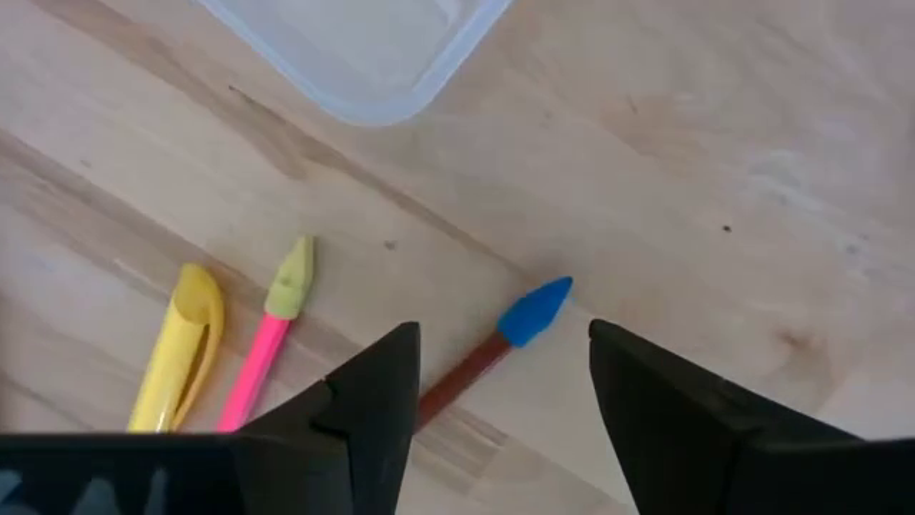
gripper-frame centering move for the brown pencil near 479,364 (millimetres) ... 5 left, 22 down
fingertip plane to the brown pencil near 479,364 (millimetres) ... 22
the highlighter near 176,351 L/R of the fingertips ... left
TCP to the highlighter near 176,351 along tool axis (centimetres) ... 1.8
